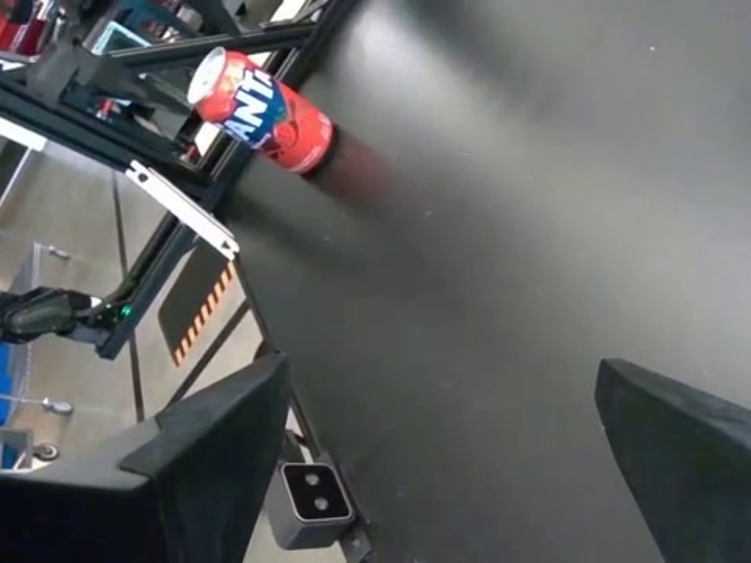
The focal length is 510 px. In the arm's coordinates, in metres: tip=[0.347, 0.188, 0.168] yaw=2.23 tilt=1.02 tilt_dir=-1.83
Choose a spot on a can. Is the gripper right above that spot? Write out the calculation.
Can: pixel (273, 119)
Spot straight below the gripper: (691, 431)
Gap right in the image ≈ -0.269 m
Gap up in the image ≈ 0.282 m
Image right, in the arm's axes = (cos(yaw), sin(yaw)) = (cos(2.23), sin(2.23)) = (-0.612, 0.790)
Image up, in the arm's axes = (-sin(yaw), cos(yaw)) = (-0.790, -0.612)
Move = gap right × image right + gap up × image up = -0.269 × (-0.612, 0.790) + 0.282 × (-0.790, -0.612) = (-0.058, -0.385) m
Target = tip + move = (0.347, 0.188) + (-0.058, -0.385) = (0.289, -0.197) m
Length of the move = √((-0.058)² + (-0.385)²) = 0.389 m
Lined up (within 0.02 m)? 0.389 ≥ 0.02, so no
